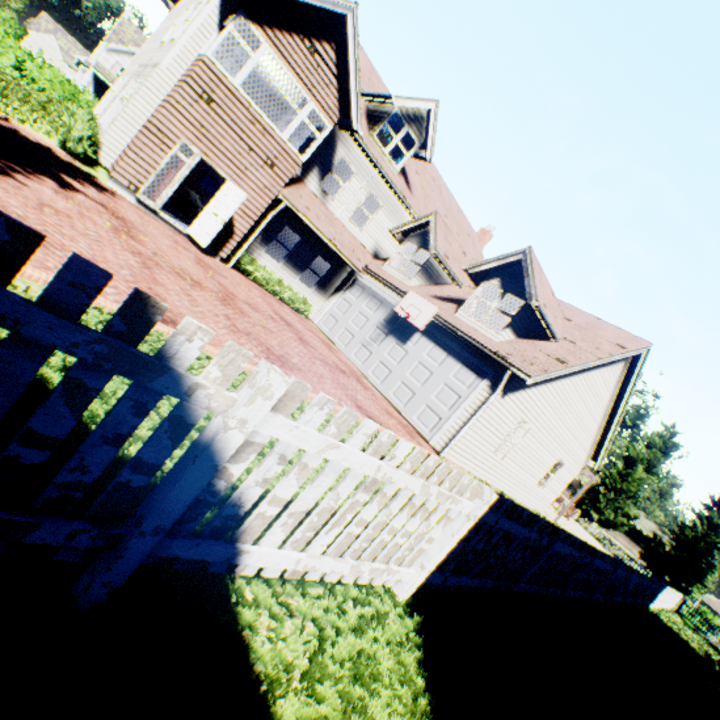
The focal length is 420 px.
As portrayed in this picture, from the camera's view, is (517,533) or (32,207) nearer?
(517,533)

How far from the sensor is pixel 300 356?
11.0 metres

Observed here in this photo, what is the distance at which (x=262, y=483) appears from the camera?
7.53ft

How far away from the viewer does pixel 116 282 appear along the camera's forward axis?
6.34 meters

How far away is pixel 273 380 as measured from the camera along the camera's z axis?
6.13 ft

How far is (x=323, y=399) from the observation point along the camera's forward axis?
220 cm

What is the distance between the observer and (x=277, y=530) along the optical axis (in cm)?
256

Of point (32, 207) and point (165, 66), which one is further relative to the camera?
point (165, 66)

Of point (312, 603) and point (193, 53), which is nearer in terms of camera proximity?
point (312, 603)

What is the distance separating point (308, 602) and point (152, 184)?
14.2 metres

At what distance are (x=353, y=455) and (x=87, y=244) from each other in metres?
6.69

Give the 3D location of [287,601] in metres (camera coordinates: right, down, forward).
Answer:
(-0.49, 1.63, 2.89)

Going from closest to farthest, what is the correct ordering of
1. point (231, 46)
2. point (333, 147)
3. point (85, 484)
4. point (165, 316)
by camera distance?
point (85, 484) → point (165, 316) → point (231, 46) → point (333, 147)

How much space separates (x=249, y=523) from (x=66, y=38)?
11098 centimetres

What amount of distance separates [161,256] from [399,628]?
9.20 metres

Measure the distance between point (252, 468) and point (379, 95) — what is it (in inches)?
678

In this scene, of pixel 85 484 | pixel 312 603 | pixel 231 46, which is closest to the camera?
pixel 85 484

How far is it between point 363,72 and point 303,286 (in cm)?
1024

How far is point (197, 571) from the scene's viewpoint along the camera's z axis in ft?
8.57

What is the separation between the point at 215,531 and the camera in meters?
2.30

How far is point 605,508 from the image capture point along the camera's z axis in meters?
41.2

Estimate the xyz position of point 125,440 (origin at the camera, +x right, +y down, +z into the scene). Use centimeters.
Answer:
(-96, 33, 176)

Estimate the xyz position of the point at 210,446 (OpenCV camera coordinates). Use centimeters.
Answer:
(-66, 38, 188)
